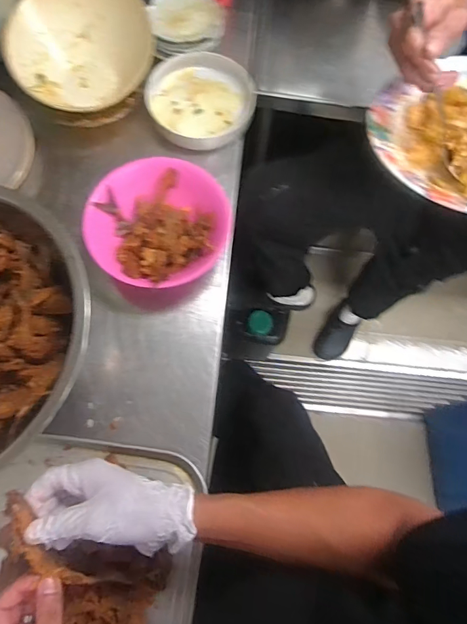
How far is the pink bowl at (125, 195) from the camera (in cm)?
65.8
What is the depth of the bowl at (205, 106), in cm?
75.6
